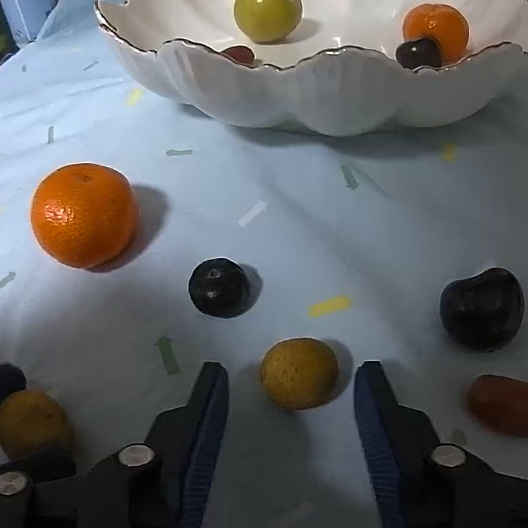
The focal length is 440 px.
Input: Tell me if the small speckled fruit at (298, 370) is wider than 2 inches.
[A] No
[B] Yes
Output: [A]
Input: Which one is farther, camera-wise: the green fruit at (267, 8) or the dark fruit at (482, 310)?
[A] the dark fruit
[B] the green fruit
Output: [B]
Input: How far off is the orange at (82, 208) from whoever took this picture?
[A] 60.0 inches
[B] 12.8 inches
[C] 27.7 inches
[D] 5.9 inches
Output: [D]
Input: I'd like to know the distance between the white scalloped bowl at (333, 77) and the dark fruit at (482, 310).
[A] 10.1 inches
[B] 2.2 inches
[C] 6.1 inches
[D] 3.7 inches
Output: [D]
